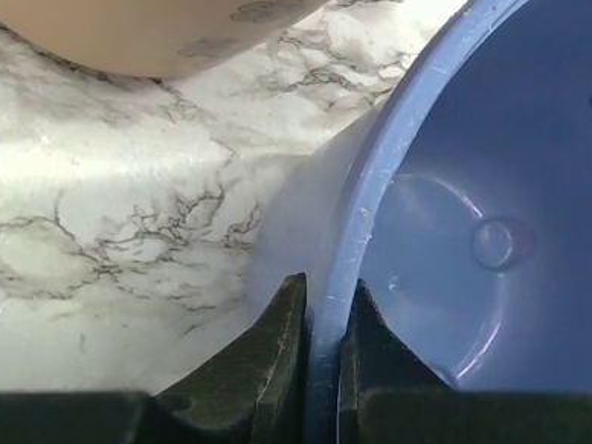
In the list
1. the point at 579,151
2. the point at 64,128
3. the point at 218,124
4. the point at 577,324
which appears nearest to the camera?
the point at 579,151

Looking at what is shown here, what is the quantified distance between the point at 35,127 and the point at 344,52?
212 millimetres

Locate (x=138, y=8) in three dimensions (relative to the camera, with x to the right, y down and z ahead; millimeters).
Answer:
(-61, -83, 237)

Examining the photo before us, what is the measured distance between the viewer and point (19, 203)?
0.321m

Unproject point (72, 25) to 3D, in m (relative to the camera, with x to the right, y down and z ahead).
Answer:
(-0.098, -0.087, 0.271)

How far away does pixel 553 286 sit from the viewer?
29.4cm

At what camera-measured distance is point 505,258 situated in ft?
0.995

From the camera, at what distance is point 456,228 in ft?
0.993

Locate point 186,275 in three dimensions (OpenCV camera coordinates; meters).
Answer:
(-0.063, 0.031, 0.360)

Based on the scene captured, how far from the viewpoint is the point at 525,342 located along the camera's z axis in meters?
0.297

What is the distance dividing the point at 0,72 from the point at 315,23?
201 mm

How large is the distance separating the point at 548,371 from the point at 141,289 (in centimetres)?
22.3

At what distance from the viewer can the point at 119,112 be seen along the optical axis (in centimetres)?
34.9

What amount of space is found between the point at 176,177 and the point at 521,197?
0.646 ft

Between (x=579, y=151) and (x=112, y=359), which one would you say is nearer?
(x=579, y=151)

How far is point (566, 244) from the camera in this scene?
0.288 metres

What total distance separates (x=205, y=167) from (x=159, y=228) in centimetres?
4.7

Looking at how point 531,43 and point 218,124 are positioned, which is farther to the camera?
point 218,124

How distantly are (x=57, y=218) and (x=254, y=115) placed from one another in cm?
13.4

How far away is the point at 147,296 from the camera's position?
1.143 ft

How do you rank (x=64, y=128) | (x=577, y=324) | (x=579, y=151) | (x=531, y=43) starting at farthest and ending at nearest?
1. (x=64, y=128)
2. (x=577, y=324)
3. (x=579, y=151)
4. (x=531, y=43)

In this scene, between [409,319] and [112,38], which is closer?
[112,38]

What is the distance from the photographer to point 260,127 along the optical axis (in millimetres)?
392
